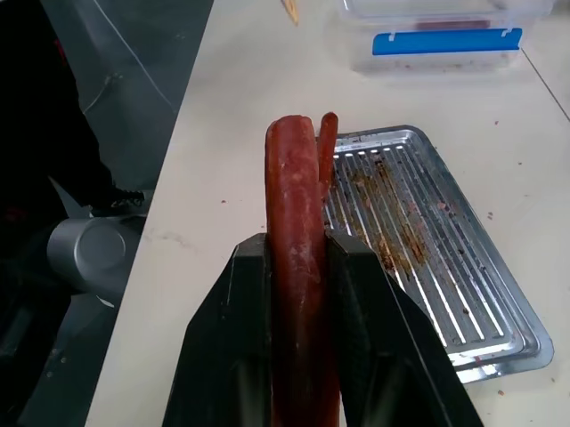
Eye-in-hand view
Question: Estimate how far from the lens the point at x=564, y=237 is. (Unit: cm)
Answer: The point at x=564, y=237 sits about 26.8 centimeters away.

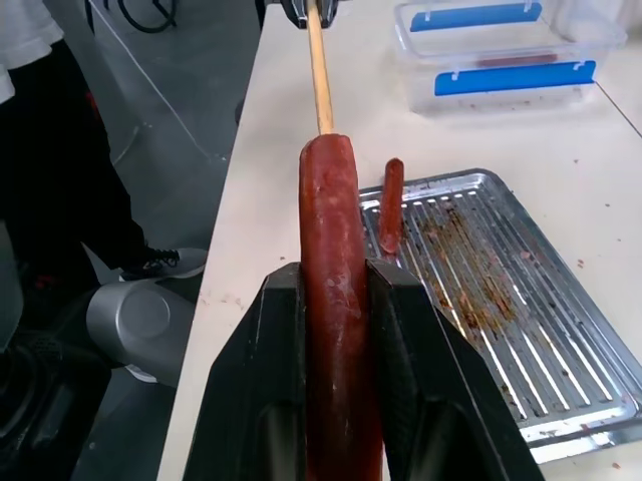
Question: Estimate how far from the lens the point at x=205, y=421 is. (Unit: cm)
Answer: The point at x=205, y=421 sits about 5.6 centimeters away.

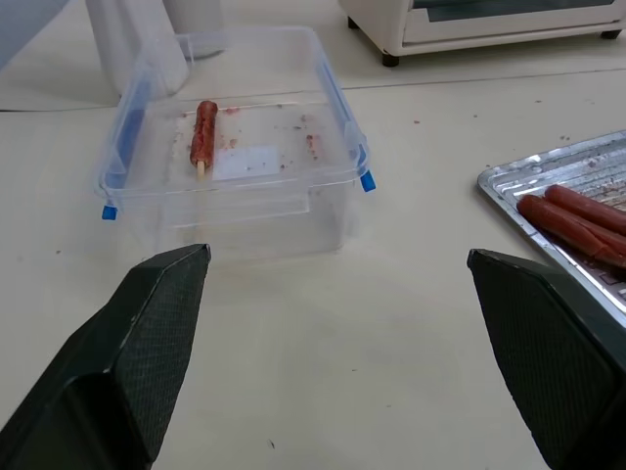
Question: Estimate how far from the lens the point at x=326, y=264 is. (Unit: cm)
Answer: The point at x=326, y=264 sits about 21.4 centimeters away.

